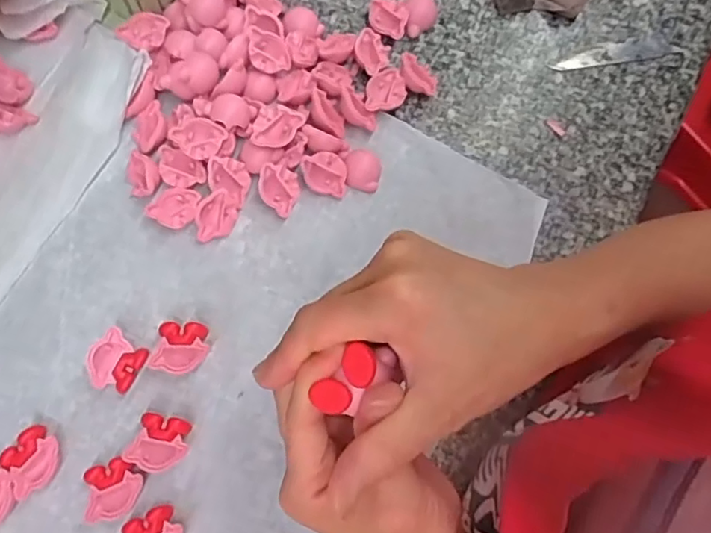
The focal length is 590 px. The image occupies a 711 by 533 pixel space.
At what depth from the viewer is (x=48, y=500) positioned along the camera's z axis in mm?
354

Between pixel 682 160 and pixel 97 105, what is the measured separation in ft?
2.361

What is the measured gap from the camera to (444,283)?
22.6cm

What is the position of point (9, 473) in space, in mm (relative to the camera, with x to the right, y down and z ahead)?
(-211, 127, 343)

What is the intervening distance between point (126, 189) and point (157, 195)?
0.089ft

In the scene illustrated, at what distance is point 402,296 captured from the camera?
0.217m

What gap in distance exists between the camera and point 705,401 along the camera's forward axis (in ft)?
0.693

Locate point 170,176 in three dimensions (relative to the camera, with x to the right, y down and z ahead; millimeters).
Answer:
(-130, -63, 404)

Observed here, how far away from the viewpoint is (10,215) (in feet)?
1.275

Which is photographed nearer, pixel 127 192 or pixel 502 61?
pixel 127 192

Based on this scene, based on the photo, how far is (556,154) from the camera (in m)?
0.449

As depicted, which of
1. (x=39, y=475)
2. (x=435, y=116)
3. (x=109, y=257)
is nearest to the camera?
(x=39, y=475)

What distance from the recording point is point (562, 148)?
0.451 meters

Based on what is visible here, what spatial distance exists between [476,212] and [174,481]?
275 millimetres

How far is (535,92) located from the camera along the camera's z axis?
461 mm

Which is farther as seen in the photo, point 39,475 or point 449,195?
point 449,195

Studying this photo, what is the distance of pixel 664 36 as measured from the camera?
1.590 ft

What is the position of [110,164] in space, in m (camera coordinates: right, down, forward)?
(-0.176, -0.073, 0.410)

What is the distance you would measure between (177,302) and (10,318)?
11.2 cm

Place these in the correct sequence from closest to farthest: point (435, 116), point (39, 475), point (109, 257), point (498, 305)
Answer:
point (498, 305) → point (39, 475) → point (109, 257) → point (435, 116)

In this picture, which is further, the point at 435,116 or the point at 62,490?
the point at 435,116

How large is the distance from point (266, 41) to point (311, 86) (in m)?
0.045

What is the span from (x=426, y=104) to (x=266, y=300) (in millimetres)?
193
